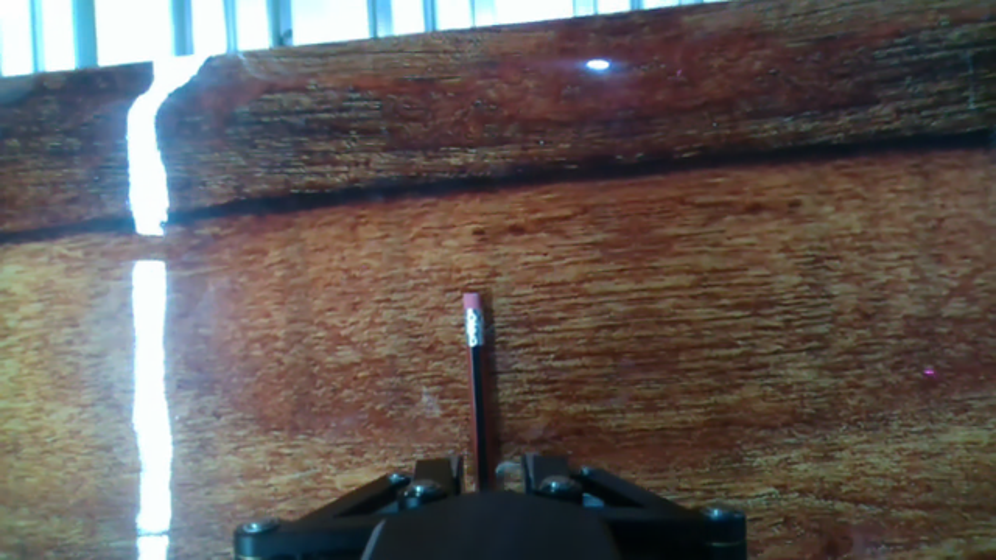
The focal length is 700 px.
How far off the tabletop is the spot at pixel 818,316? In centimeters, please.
~0.0 cm.
